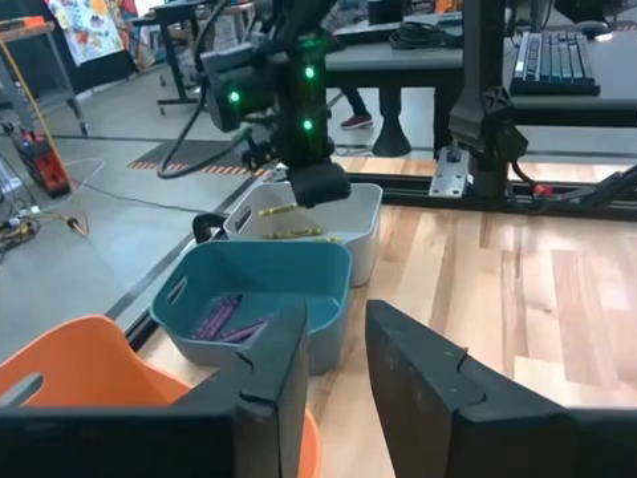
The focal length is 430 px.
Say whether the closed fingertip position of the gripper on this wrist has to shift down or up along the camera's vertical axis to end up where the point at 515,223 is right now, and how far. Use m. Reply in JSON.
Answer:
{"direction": "up", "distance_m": 0.042}

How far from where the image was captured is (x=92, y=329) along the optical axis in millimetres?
371

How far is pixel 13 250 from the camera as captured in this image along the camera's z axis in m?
2.436

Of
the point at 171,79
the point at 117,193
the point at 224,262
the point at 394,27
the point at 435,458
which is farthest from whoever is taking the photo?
the point at 171,79

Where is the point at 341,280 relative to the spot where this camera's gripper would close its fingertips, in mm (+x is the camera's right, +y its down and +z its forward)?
(21, 29, 393)

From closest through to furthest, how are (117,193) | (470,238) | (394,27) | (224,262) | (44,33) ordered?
(224,262), (470,238), (394,27), (117,193), (44,33)

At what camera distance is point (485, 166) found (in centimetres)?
63.7

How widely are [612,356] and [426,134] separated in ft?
8.696

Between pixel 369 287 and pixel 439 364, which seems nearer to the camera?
pixel 439 364

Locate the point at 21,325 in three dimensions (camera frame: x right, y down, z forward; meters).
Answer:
(-1.343, 0.393, 1.864)

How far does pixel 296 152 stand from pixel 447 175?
0.325m

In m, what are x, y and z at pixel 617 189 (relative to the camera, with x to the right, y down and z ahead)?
(0.396, -0.066, 0.584)

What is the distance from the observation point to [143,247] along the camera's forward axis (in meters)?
2.284

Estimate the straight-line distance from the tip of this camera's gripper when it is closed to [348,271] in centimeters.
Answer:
34.3

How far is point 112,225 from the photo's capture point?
2538 millimetres

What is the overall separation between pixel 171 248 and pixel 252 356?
231.1 centimetres

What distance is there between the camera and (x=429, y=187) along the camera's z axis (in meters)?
0.717

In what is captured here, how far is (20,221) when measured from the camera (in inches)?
103.75

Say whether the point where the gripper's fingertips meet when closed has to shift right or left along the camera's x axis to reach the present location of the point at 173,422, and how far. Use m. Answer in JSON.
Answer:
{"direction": "left", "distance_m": 0.017}

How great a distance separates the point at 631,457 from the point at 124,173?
3.508 meters

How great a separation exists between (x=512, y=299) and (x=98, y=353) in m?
0.444

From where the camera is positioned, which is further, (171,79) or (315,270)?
(171,79)

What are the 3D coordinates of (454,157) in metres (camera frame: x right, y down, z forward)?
(0.237, -0.143, 0.764)

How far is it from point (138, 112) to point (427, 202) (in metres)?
4.437

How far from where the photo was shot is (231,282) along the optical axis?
0.553 m

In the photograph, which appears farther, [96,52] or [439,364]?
[96,52]

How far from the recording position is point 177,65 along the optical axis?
4058mm
